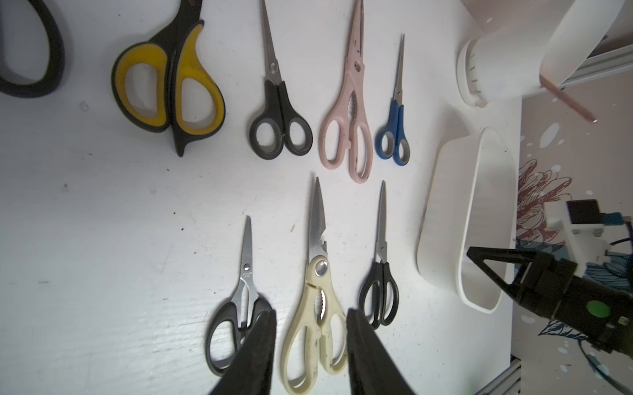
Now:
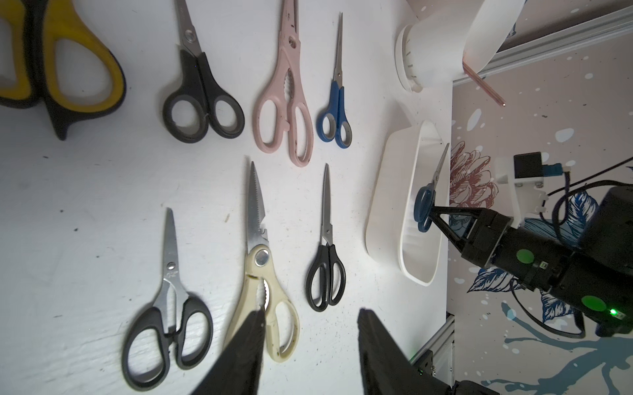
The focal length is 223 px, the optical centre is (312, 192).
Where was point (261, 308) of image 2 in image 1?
[316, 317]
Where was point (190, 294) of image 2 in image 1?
[259, 295]
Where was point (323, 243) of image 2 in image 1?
[378, 260]
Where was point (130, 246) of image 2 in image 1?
[217, 246]
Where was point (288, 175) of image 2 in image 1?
[347, 191]
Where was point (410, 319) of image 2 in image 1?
[467, 355]
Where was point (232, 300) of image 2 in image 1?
[292, 306]
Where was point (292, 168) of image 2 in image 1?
[351, 184]
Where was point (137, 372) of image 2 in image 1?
[215, 358]
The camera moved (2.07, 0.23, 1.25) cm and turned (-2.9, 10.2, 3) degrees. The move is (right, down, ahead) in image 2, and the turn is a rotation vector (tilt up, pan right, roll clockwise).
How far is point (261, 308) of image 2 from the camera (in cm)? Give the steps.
Same point in image 1: (316, 317)
Lens distortion: small, but non-square pixels can throw off triangulation
Depth by eye ≈ 22.3 cm
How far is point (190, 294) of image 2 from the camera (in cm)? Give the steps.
Same point in image 1: (259, 295)
Lens distortion: small, but non-square pixels can throw off triangulation
Depth by eye ≈ 18.0 cm
